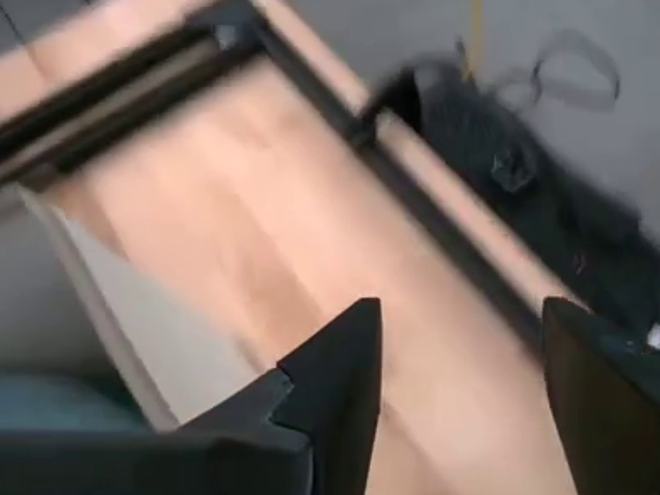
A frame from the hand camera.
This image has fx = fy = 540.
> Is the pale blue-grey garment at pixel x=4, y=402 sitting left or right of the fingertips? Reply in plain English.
Relative to the gripper, the pale blue-grey garment is on the left.
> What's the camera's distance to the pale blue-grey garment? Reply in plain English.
The pale blue-grey garment is at a depth of 248 millimetres.
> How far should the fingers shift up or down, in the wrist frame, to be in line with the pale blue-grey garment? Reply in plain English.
The gripper-frame vertical offset from the gripper line to the pale blue-grey garment comes out to 106 millimetres down.
